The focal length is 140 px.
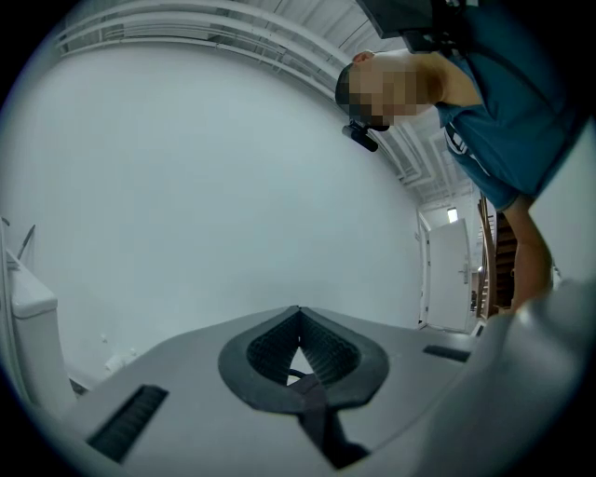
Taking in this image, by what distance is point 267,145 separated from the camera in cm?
68.1

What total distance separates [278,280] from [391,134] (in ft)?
5.919

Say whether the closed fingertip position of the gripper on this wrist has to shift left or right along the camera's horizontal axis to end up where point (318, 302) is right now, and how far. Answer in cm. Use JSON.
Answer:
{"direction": "right", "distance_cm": 9.7}

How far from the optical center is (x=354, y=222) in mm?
951

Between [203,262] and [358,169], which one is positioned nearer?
[203,262]

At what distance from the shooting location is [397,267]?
126.3 cm

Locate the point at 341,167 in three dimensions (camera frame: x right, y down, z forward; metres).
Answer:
(0.327, -0.549, 0.977)

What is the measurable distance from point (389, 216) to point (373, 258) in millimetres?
588

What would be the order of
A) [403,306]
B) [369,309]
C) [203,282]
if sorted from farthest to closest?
[403,306] → [369,309] → [203,282]

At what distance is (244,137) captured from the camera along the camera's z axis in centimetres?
61.8

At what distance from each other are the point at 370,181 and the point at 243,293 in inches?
53.24

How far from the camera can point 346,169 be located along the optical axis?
1012 mm

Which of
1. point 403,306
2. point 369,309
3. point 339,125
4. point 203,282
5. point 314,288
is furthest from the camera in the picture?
point 403,306

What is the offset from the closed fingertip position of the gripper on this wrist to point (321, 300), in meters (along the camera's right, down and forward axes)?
(0.119, 0.281, 0.612)

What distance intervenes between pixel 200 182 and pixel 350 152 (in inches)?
46.91

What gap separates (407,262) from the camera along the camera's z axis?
4.754 feet

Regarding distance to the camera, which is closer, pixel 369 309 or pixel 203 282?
pixel 203 282

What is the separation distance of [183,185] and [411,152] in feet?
7.142

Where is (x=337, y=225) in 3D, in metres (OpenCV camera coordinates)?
(0.245, -0.082, 0.854)

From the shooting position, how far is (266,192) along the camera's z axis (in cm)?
64.7

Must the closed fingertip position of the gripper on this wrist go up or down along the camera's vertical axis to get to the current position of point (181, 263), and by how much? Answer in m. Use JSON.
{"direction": "down", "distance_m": 0.038}

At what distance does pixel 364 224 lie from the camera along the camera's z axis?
39.95 inches

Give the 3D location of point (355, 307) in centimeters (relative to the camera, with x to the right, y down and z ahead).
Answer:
(38.3, 46.4, 85.1)

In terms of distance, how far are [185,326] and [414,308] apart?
98.20 inches

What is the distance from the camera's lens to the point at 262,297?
0.570m

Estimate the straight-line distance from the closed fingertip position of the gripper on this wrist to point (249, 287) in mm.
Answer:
511

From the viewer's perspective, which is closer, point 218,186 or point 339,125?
point 218,186
